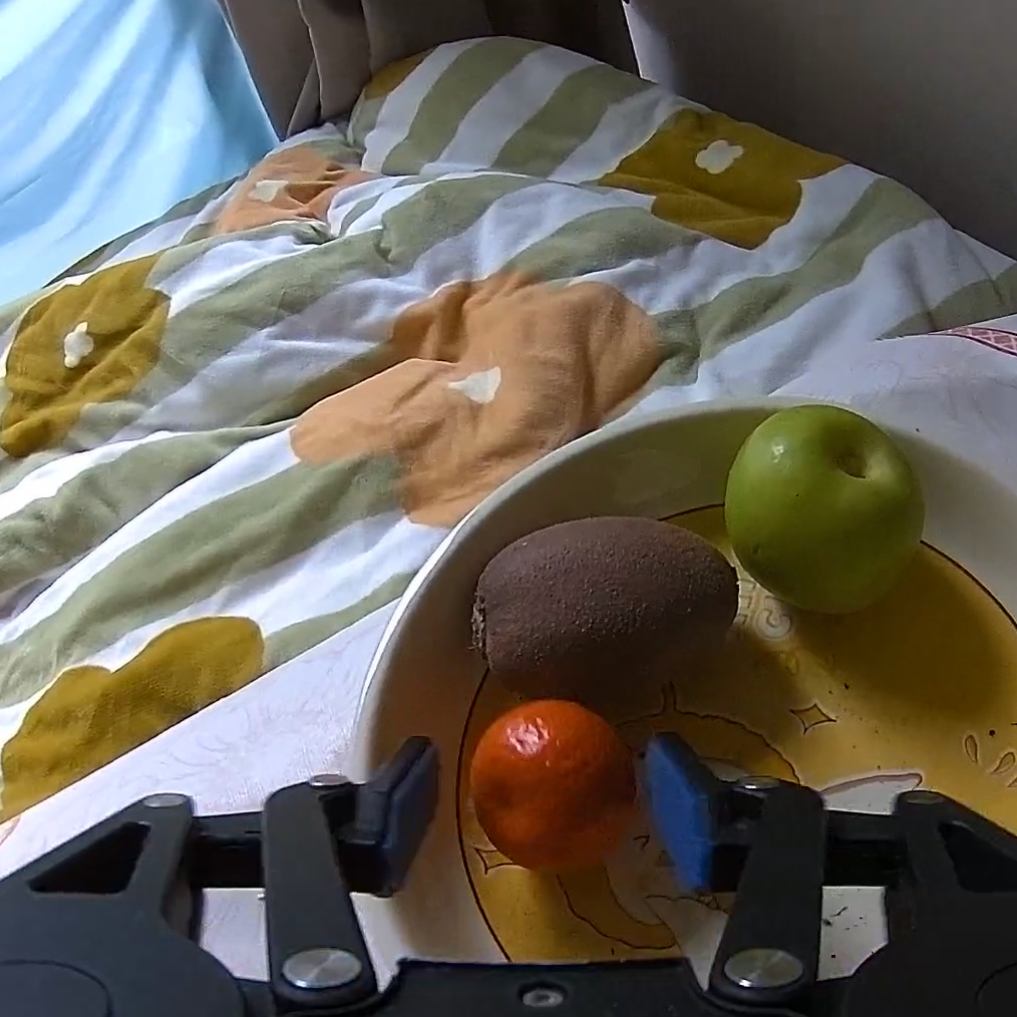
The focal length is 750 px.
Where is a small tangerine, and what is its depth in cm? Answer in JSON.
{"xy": [554, 783], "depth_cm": 15.3}
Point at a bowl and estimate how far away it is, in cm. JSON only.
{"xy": [405, 651], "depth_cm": 18.6}
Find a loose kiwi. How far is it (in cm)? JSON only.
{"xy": [604, 606], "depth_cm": 17.4}
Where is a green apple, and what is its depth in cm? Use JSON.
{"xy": [824, 507], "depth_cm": 16.5}
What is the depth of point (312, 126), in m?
0.951
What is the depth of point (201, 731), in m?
0.242
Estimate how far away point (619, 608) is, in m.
0.174
